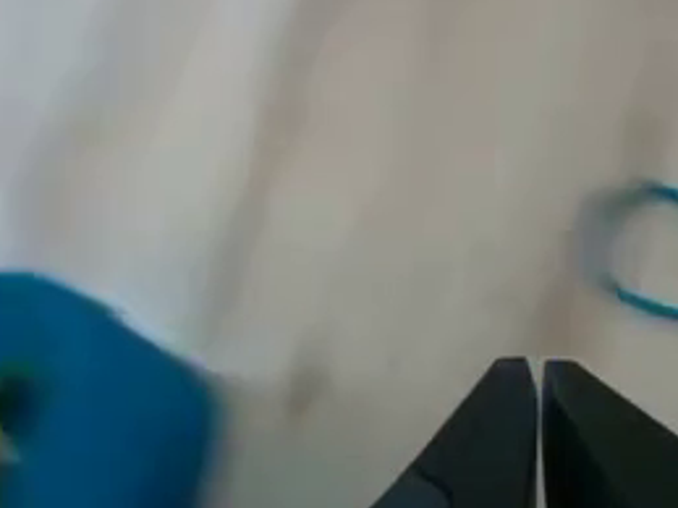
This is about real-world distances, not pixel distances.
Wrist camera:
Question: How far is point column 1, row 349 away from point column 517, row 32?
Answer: 179 millimetres

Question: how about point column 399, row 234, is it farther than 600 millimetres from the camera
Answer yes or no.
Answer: No

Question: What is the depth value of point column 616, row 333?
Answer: 198 millimetres

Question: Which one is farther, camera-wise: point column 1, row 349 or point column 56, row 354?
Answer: Point column 1, row 349

